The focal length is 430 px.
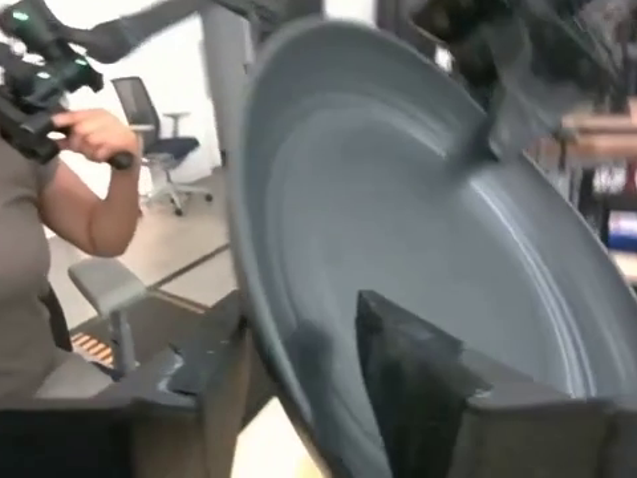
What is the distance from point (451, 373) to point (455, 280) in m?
0.118

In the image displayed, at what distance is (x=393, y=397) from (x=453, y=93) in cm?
16.6

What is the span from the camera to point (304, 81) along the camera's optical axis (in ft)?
0.507

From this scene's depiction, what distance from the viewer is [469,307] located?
6.94 inches

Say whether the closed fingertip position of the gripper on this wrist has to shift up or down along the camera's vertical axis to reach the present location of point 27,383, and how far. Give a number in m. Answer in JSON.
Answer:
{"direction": "down", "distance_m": 0.202}

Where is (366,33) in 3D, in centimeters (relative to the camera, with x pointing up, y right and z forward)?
(8.3, 1.9, 17.6)

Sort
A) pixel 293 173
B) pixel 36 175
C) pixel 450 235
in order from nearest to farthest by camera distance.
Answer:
pixel 293 173 < pixel 450 235 < pixel 36 175

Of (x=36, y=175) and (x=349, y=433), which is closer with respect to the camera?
(x=349, y=433)

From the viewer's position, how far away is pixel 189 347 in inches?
2.79

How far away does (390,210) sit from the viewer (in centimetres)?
17.8

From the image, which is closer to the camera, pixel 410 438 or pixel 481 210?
pixel 410 438

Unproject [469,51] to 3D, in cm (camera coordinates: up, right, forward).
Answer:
(11.2, 8.9, 26.5)

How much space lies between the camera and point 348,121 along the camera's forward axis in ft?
0.579

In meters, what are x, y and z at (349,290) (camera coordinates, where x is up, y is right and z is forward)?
(-0.017, 0.010, 0.142)

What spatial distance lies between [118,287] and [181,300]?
1.665 m

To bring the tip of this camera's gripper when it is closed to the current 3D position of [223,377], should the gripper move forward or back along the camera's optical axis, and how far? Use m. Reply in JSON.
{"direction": "back", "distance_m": 0.043}

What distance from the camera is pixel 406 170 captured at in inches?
7.63

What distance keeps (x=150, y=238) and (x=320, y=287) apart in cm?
333.4

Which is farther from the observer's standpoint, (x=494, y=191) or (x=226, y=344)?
(x=494, y=191)

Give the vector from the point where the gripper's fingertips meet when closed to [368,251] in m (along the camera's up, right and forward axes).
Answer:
(0.013, 0.018, 0.050)

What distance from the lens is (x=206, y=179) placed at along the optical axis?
3988 millimetres

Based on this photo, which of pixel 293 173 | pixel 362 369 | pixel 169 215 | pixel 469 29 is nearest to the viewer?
pixel 362 369

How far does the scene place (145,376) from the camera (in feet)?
0.201

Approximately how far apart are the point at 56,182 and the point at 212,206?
10.657ft

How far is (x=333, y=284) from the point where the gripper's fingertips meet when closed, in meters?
0.029

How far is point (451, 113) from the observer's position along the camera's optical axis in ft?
0.692

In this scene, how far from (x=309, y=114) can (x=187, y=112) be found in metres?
3.799
